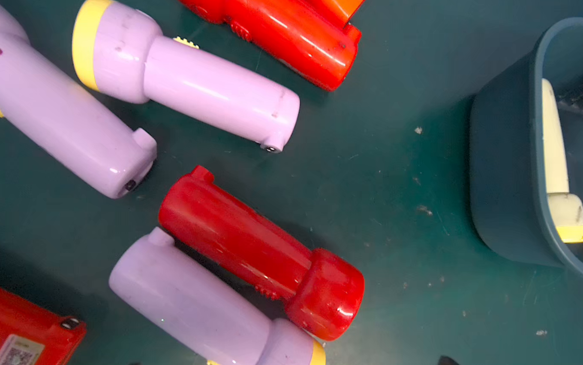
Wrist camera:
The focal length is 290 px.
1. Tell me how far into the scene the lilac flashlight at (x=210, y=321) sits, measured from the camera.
Around 14.6 cm.
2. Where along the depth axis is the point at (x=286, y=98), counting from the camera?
It's roughly 17.3 cm from the lens.
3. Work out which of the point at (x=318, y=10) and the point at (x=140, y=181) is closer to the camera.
That's the point at (x=140, y=181).
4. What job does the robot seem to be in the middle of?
It seems to be sorting or picking up flashlights, perhaps to put them in a bin.
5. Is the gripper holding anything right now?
No, the gripper doesn't appear to be holding anything.
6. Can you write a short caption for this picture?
Red and lilac flashlights lie scattered on a dark green surface beside a bin.
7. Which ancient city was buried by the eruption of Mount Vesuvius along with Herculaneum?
Pompeii
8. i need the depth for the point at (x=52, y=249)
It's about 16.2 cm away.
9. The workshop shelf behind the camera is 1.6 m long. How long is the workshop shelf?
The workshop shelf is 1.6 m long.
